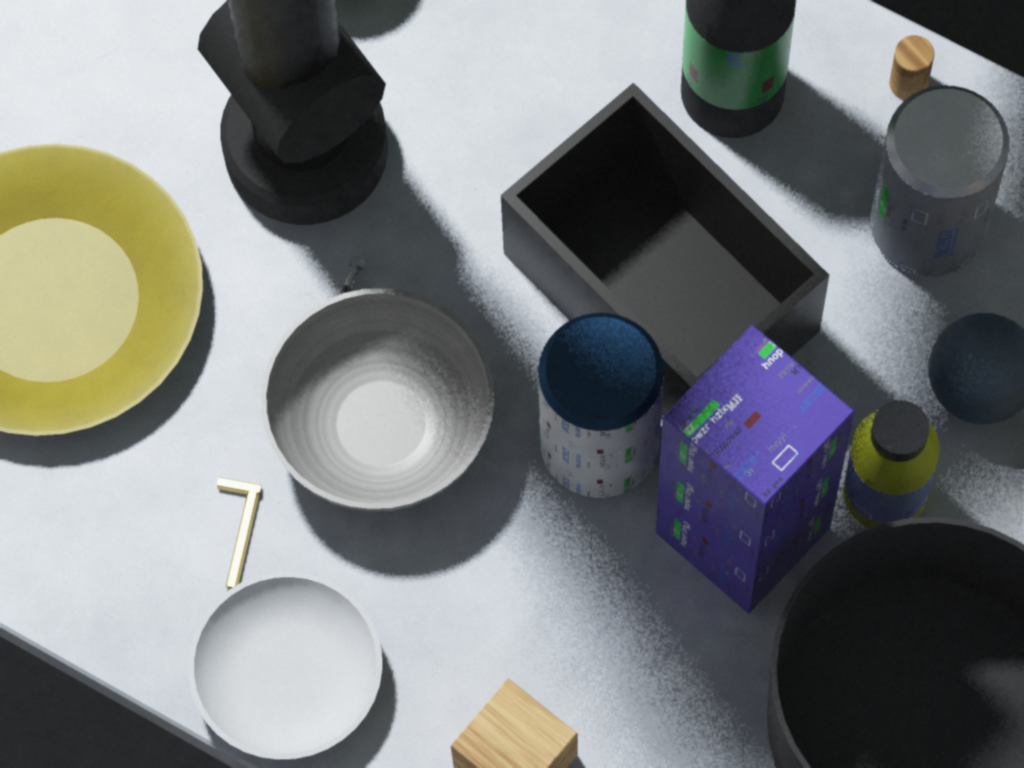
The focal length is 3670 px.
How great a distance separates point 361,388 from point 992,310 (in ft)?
1.169

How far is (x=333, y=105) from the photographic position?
1967 millimetres

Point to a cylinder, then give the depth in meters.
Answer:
(911, 66), 2.067 meters

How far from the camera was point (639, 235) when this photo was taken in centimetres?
207.7

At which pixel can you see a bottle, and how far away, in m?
(891, 464), 1.935 m

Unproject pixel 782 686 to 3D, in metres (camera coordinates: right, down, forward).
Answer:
(0.146, 0.163, 1.985)

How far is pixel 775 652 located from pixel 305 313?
1.079ft

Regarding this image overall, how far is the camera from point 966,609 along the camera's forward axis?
199.8 centimetres

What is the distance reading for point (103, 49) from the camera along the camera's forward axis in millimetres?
2126

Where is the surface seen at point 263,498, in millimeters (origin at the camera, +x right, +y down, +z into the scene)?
(-137, 63, 2031)

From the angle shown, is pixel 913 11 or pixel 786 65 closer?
pixel 786 65

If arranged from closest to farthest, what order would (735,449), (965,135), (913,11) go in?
(735,449) → (965,135) → (913,11)

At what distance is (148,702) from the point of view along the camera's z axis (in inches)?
78.44

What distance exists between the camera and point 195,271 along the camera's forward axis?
2053 millimetres

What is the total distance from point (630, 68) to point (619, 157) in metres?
0.065

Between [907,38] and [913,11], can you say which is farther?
[913,11]

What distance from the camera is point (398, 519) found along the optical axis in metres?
2.025

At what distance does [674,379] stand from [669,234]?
0.132 metres

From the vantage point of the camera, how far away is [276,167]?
2060 millimetres
